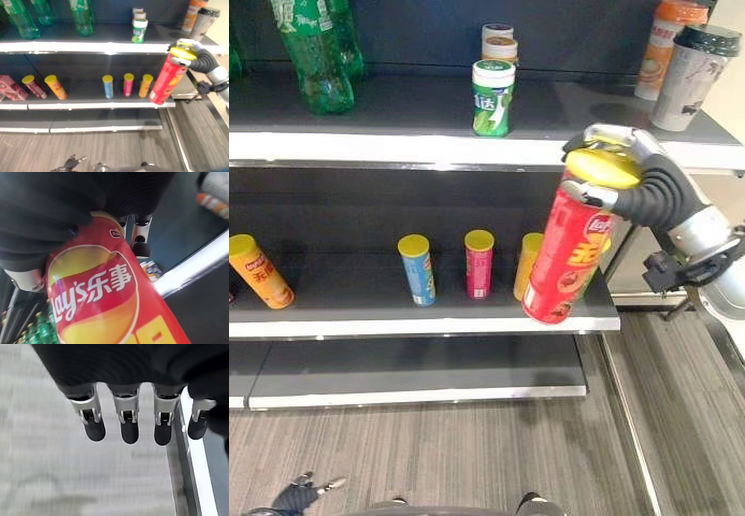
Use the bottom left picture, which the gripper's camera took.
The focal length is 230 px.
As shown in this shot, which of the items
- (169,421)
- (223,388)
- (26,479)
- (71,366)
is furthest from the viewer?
(26,479)

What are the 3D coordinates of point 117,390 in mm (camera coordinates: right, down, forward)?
(2, -21, 135)

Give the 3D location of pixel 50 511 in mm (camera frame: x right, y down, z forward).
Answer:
(-158, 204, 591)

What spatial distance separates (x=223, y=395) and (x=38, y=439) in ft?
2.105

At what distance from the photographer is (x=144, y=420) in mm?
721

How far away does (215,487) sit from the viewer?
1.653 feet

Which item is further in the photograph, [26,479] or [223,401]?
[26,479]

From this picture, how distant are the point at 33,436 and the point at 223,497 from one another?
505 millimetres

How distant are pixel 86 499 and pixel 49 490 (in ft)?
0.299

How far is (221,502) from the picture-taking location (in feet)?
1.616

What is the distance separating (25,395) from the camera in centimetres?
70.4

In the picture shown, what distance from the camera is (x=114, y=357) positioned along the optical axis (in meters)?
0.087

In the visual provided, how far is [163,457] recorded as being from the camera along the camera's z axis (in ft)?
2.234

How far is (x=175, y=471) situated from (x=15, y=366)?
529 millimetres

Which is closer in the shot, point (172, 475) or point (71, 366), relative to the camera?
point (71, 366)

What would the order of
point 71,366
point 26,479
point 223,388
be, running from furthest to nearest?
point 26,479 → point 71,366 → point 223,388

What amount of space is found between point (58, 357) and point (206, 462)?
0.503 m

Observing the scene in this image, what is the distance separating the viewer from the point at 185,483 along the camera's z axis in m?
0.623

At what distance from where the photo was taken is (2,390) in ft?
2.303

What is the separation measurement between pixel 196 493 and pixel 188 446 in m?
0.119

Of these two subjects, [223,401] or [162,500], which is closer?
[223,401]

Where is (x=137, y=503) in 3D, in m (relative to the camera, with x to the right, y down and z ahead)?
(0.061, 0.202, 0.620)

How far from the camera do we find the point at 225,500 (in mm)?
498
